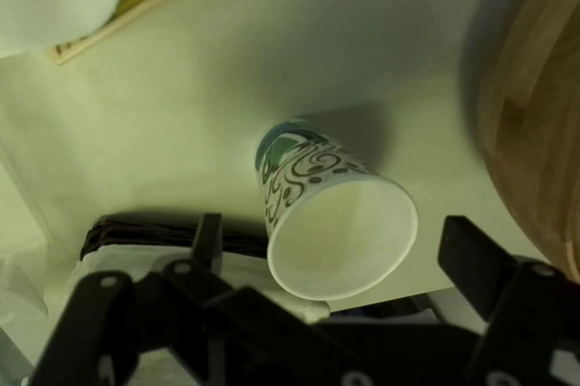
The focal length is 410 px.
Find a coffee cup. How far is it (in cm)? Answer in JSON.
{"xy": [334, 219], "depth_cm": 25.4}
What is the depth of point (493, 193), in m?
0.392
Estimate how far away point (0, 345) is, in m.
0.368
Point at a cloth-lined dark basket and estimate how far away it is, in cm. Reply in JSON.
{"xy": [134, 233], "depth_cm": 30.8}
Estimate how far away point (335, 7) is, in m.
0.268
